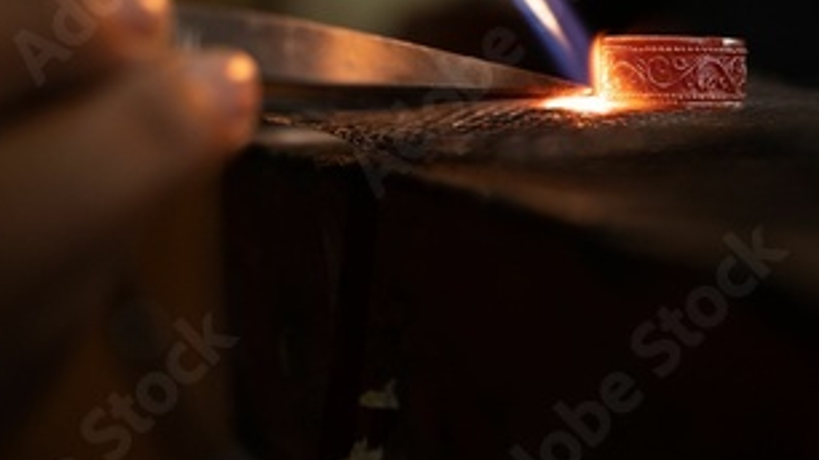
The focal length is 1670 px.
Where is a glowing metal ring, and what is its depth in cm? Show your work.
Location: (670, 70)
Edge pixels: (592, 68), (745, 73)
Apparent span = √((745 - 592)² + (73 - 68)²) = 153 px
Actual span ≈ 2.1 cm
Depth = focal length × actual span / apparent span = 1670 × 2.1 / 153 = 22.9 cm
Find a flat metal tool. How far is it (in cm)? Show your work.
Location: (354, 62)
Edge pixels: (183, 36), (584, 89)
Apparent span = √((584 - 183)² + (89 - 36)²) = 404 px
Actual span ≈ 5.3 cm
Depth = focal length × actual span / apparent span = 1670 × 5.3 / 404 = 21.9 cm
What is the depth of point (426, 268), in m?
0.189
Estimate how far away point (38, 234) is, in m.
0.147
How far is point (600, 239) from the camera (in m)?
0.162
